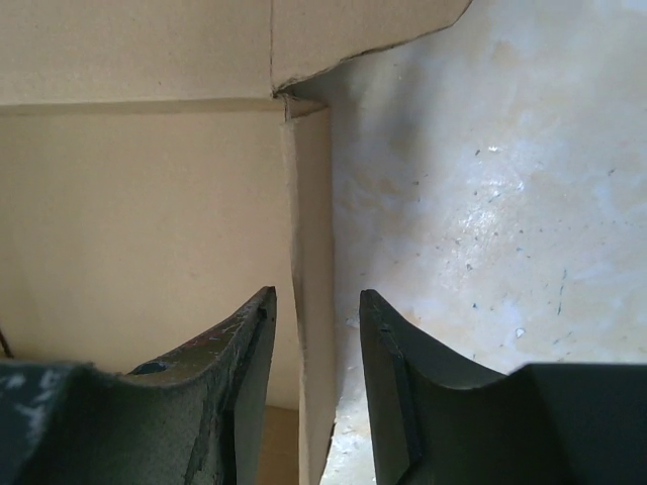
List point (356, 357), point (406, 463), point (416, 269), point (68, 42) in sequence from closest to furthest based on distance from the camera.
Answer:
point (406, 463)
point (68, 42)
point (416, 269)
point (356, 357)

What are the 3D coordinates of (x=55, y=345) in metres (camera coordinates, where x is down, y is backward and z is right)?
(0.071, -0.280, -0.192)

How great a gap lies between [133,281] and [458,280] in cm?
18.6

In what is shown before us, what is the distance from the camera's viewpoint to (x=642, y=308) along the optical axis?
177mm

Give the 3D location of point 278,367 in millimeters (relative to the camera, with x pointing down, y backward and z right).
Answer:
(73, -239, -27)

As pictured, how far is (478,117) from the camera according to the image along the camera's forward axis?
6.37 inches

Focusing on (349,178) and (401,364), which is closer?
(401,364)

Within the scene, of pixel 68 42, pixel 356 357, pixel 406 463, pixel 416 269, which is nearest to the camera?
pixel 406 463

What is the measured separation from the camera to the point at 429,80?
161mm

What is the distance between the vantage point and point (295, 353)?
0.763 ft

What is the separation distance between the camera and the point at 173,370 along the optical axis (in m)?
0.07

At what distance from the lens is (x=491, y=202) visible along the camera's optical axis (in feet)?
0.57

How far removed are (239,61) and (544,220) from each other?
0.462 feet

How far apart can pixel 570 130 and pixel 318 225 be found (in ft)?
0.35

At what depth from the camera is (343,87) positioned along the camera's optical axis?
169mm

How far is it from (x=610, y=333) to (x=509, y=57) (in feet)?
0.45

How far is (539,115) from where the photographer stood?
0.514ft

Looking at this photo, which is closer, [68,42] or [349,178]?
[68,42]

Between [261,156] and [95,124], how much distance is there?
3.60 inches

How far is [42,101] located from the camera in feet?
0.44

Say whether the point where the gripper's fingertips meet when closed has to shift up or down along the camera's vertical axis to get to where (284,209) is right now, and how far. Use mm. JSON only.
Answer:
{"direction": "up", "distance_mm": 38}

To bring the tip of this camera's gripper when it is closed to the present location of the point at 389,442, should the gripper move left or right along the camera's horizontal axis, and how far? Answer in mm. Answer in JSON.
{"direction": "right", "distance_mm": 18}

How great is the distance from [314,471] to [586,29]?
0.22 meters

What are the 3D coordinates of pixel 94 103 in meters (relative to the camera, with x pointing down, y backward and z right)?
(-0.048, -0.131, -0.077)

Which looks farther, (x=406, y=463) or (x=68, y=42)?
(x=68, y=42)

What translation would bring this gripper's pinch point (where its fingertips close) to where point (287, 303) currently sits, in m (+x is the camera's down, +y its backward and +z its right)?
(0.012, -0.071, -0.016)

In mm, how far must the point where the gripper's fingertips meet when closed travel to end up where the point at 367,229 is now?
57
